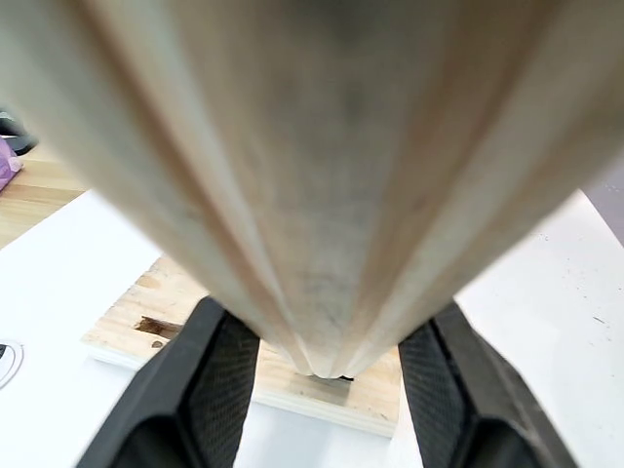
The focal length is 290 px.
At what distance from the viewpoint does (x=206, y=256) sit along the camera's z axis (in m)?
0.05

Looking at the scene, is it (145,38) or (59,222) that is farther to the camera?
(59,222)

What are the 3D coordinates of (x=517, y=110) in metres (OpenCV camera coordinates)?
(0.021, -0.015, 0.031)

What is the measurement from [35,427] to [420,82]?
11.54 inches

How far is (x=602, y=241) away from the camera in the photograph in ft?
1.13

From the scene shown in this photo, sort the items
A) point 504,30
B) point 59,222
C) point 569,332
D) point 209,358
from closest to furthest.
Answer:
point 504,30, point 209,358, point 569,332, point 59,222

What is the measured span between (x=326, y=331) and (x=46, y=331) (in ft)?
0.96

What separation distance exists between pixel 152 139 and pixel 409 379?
76mm

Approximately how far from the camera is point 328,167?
36 mm

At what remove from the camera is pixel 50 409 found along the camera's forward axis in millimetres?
203

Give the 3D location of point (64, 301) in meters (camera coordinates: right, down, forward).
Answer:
(-0.233, 0.040, 0.267)

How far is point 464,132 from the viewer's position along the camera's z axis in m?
0.03

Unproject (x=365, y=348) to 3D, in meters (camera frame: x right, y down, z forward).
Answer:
(0.011, 0.024, 0.077)

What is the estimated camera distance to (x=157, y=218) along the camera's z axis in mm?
44

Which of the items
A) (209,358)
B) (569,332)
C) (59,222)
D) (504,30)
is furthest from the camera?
(59,222)

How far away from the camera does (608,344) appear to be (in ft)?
0.81

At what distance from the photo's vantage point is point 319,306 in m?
0.06

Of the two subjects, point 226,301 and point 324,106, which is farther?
point 226,301

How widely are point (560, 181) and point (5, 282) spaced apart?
0.41m

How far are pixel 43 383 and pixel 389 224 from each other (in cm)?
29.3

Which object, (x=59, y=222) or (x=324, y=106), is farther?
(x=59, y=222)

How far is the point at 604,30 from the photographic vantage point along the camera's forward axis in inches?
1.10

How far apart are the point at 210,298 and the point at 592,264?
1.314ft
